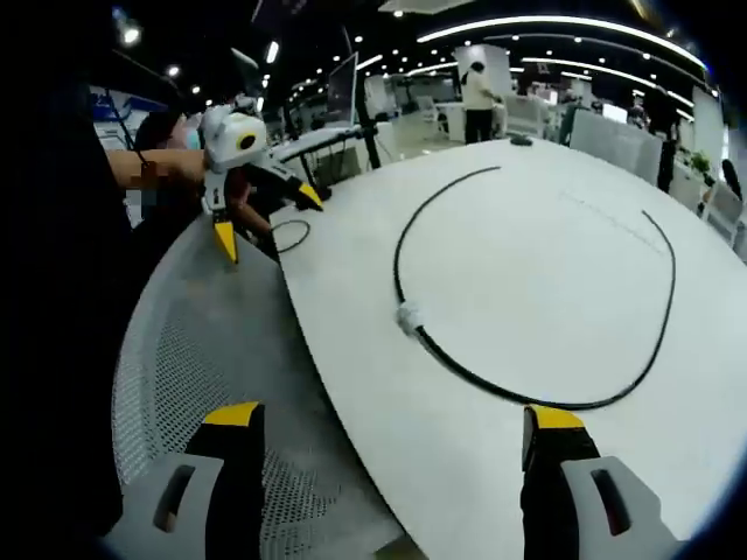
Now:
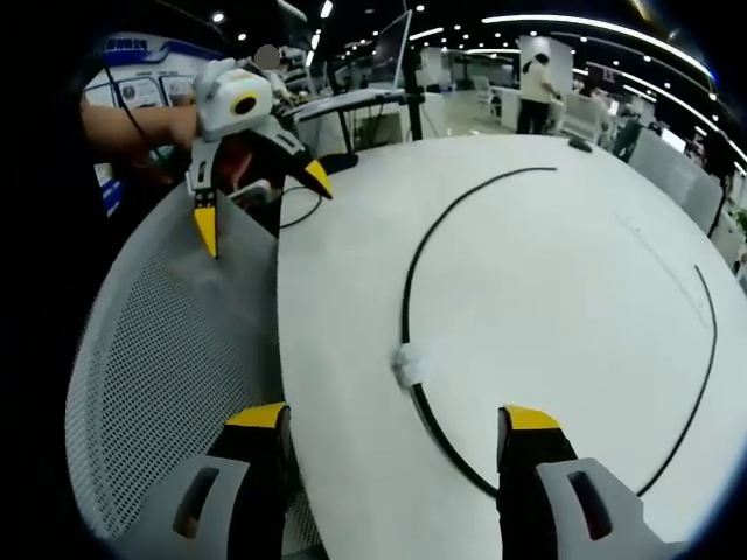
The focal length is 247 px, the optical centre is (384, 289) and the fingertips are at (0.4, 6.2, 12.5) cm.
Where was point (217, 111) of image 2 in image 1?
[224, 147]
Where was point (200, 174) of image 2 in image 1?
[215, 198]
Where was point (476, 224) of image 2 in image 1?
[440, 225]
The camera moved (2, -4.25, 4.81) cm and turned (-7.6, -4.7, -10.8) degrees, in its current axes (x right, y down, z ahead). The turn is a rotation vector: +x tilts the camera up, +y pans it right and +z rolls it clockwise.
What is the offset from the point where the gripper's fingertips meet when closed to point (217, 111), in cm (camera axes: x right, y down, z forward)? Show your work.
Same point in image 1: (224, 147)
Lens distortion: too large to triangulate
Estimated depth ≈ 13.8 cm
Right of the camera ≈ -14.9 cm
Down from the camera ≈ -16.0 cm
From the fingertips = (right, down, depth) − fingertips = (-14.9, -16.0, 13.8) − (0.4, 6.2, 12.5) = (-15.3, -22.2, 1.3) cm
Would closing now pinch that exact spot? no
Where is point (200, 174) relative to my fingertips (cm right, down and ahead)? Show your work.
Same point in image 1: (215, 198)
Lens distortion: too large to triangulate
Estimated depth ≈ 16.9 cm
Right of the camera ≈ -17.7 cm
Down from the camera ≈ -11.1 cm
From the fingertips = (right, down, depth) − fingertips = (-17.7, -11.1, 16.9) − (0.4, 6.2, 12.5) = (-18.1, -17.3, 4.4) cm
Would closing now pinch that exact spot? no
